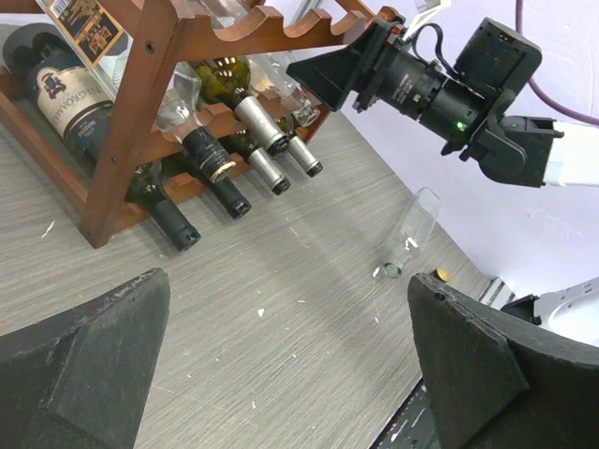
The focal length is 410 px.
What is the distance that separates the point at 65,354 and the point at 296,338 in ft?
1.37

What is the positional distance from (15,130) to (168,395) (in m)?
0.31

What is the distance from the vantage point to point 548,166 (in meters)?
0.40

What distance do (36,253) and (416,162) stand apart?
28.38 inches

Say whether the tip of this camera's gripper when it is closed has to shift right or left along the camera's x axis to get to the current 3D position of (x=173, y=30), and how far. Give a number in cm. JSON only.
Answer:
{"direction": "left", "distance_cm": 7.4}

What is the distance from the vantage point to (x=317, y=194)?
67.8 cm

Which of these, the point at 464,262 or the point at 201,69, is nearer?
the point at 201,69

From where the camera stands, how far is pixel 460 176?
0.83 meters

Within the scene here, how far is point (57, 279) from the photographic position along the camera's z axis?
0.37m

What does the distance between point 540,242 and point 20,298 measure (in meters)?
0.83

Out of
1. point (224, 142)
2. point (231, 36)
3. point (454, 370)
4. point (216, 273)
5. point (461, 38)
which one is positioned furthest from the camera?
point (461, 38)

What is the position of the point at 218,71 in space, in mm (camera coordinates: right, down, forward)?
(-87, -163, 430)

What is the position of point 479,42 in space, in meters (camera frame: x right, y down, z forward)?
(0.166, -0.168, 0.375)

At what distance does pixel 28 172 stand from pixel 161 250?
0.16 metres

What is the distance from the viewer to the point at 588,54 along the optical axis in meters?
0.66

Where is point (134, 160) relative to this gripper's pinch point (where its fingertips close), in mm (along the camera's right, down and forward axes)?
(-132, -72, 182)

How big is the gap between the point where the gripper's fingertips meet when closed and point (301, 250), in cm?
42.6

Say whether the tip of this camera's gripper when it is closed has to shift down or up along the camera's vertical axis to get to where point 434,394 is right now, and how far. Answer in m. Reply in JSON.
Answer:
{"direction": "down", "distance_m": 0.031}

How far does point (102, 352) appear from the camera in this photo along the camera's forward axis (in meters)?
0.10

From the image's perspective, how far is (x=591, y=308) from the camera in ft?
1.52

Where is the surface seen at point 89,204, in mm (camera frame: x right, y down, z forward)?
(-199, -19, 378)

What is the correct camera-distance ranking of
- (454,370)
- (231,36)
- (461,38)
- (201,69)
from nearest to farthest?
(454,370)
(231,36)
(201,69)
(461,38)

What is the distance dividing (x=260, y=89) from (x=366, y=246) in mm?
309

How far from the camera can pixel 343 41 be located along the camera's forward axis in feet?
1.55

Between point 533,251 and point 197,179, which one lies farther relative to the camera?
point 533,251

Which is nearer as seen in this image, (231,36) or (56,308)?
(231,36)

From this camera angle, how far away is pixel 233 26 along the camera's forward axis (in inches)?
12.39
